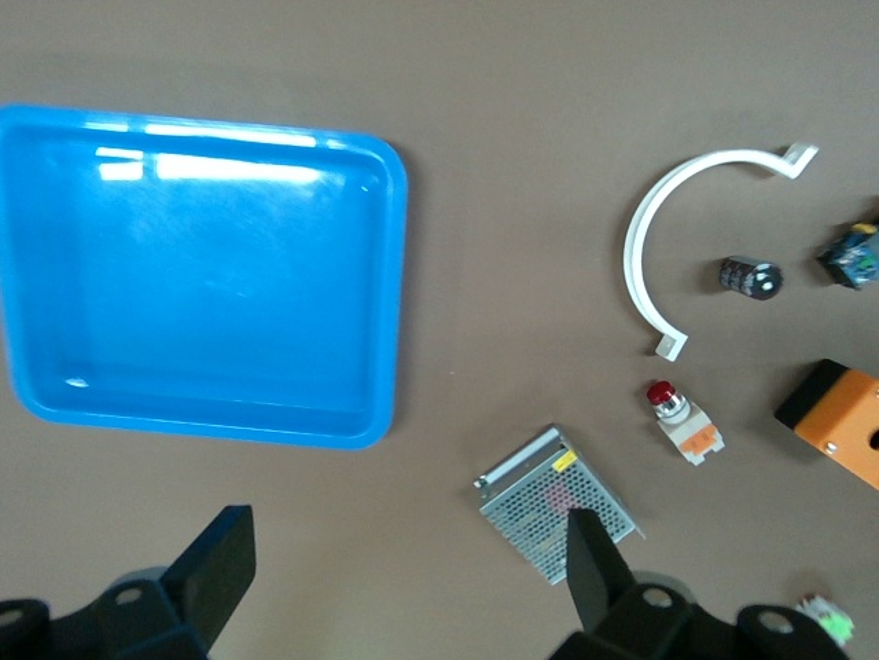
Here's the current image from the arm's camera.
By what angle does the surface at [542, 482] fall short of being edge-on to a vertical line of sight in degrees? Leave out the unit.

88

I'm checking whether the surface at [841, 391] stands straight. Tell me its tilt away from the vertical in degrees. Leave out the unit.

5

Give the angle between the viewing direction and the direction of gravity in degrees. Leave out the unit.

15

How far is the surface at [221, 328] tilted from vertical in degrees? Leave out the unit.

90

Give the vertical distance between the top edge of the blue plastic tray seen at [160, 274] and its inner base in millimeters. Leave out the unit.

30

